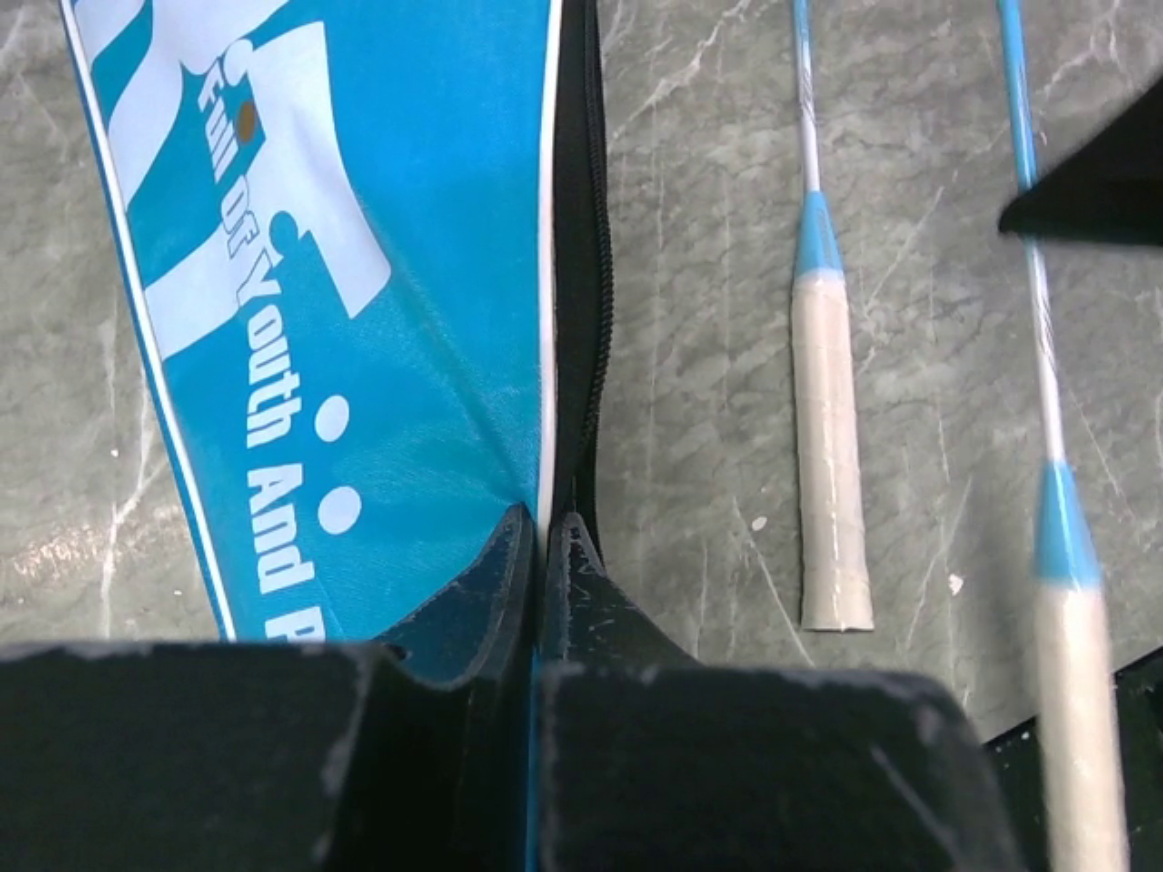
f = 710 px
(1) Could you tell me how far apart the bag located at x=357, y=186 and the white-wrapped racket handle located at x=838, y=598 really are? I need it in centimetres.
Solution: 24.2 centimetres
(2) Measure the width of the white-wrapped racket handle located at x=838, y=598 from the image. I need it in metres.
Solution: 0.025 metres
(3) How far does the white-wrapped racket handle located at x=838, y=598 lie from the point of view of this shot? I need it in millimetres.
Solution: 297 millimetres
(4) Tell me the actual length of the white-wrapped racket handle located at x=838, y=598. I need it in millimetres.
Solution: 160 millimetres
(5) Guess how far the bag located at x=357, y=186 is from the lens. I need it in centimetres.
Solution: 17.9 centimetres
